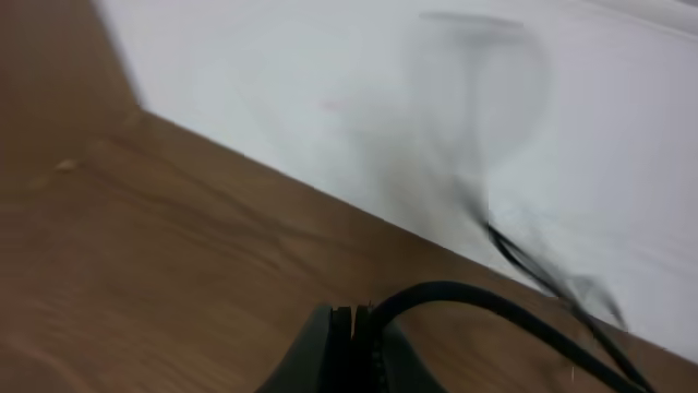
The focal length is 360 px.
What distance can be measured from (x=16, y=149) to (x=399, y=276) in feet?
1.762

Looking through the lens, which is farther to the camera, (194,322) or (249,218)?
(249,218)

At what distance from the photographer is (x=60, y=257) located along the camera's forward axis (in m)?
0.447

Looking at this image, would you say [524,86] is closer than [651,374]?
Yes

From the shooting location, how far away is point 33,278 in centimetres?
42.8

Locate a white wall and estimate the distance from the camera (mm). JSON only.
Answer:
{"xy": [381, 88], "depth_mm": 378}

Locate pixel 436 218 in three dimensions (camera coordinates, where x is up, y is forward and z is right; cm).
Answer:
(-3.0, 48.7, 11.7)

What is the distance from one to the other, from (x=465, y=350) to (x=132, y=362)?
0.391 metres

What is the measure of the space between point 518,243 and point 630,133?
0.193 m

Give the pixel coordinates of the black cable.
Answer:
(492,300)

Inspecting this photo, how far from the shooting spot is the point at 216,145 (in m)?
0.589

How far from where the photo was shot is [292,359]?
0.207ft

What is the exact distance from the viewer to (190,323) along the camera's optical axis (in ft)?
1.384

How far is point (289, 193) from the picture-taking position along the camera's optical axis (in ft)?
1.809

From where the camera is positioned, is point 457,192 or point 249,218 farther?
point 249,218

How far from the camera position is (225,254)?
1.572 feet

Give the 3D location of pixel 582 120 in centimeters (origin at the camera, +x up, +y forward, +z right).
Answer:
(6.7, 31.0, 20.4)

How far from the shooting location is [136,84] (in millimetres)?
570

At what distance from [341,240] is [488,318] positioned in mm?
225
